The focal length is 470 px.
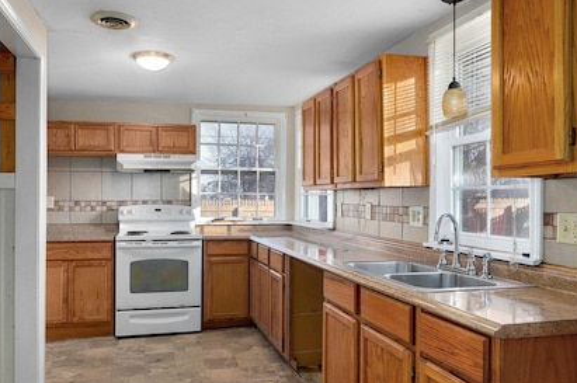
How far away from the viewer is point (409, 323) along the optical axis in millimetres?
1840

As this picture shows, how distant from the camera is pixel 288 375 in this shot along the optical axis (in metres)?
3.31

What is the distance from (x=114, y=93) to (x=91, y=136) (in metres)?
0.49

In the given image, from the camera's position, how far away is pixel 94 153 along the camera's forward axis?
178 inches

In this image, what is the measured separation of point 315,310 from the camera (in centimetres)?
350

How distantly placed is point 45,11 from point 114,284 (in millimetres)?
2431

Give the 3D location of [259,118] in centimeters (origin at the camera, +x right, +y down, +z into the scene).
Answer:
(-34, -82, 529)

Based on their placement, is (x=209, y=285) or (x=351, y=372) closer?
(x=351, y=372)

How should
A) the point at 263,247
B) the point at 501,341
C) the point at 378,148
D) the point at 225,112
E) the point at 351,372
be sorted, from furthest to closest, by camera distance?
the point at 225,112
the point at 263,247
the point at 378,148
the point at 351,372
the point at 501,341

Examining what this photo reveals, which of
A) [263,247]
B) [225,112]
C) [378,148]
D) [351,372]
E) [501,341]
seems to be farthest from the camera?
[225,112]

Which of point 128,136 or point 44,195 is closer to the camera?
point 44,195

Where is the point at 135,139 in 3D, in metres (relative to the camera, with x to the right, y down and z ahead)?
(-1.53, -0.52, 4.60)

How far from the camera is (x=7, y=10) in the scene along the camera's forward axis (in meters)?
2.07

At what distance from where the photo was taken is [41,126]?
264cm

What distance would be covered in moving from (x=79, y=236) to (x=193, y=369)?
1758mm

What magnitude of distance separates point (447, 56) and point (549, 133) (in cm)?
119

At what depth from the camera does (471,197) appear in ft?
8.71

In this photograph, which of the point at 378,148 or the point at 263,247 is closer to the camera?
the point at 378,148

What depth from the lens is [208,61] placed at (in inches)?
143

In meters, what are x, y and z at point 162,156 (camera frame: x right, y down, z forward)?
(-1.24, -0.34, 4.51)

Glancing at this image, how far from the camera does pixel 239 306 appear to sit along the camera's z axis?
447cm

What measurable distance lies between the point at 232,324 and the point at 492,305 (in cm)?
323

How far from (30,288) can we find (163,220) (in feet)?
6.91
